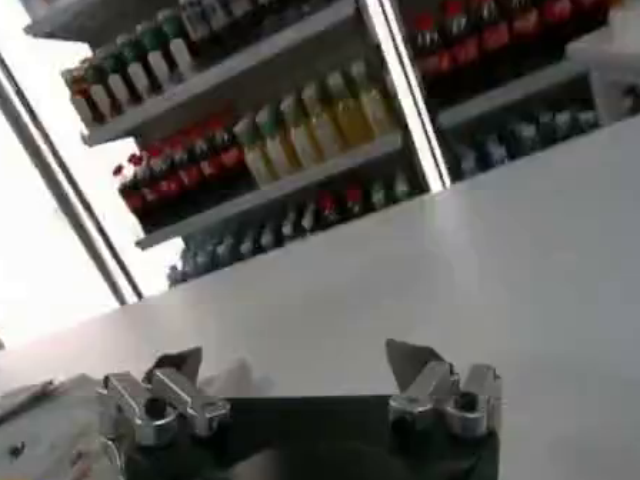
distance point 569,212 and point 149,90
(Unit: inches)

49.5 in

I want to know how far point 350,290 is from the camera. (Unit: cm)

44.4 cm

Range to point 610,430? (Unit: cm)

22.1 cm

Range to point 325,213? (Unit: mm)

1400 mm

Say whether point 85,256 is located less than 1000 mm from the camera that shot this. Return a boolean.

False

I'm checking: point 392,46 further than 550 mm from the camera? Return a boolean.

True

